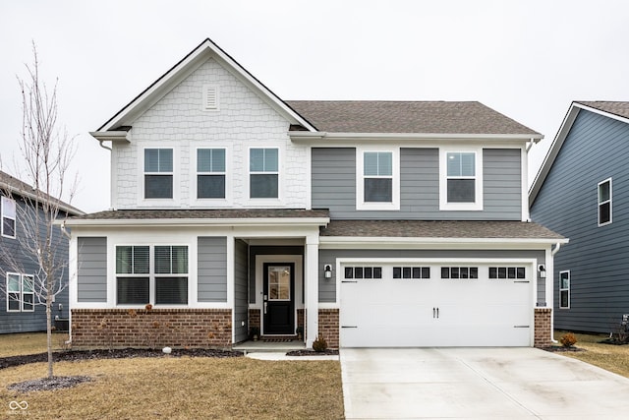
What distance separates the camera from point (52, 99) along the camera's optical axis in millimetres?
10992

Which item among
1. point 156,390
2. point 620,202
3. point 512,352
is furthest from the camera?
point 620,202

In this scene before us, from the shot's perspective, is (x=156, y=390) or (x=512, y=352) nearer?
(x=156, y=390)

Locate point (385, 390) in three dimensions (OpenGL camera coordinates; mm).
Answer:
(1147, -2896, -10086)

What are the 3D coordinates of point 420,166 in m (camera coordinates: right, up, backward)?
(2.74, 1.12, -16.22)

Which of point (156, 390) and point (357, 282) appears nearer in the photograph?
point (156, 390)

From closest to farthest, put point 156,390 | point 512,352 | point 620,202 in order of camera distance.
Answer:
point 156,390, point 512,352, point 620,202

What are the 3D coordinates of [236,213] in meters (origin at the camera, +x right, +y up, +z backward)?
(-1.86, -0.09, -14.88)

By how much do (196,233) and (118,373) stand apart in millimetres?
4368

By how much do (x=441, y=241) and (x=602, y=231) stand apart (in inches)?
273

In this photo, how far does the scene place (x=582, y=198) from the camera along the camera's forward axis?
2036 cm

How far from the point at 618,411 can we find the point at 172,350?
9.24 metres

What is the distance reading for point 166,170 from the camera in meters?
15.8

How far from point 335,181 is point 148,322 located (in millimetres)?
5720

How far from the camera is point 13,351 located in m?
15.1

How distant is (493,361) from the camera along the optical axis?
12.6 m

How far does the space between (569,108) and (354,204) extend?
915cm

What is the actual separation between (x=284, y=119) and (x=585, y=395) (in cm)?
950

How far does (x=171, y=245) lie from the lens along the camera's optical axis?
1469 centimetres

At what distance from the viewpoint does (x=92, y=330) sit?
1455 centimetres

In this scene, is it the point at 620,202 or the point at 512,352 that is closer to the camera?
the point at 512,352

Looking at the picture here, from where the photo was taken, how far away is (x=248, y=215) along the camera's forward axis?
1463 cm

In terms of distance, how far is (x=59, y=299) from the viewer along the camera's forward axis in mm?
26188
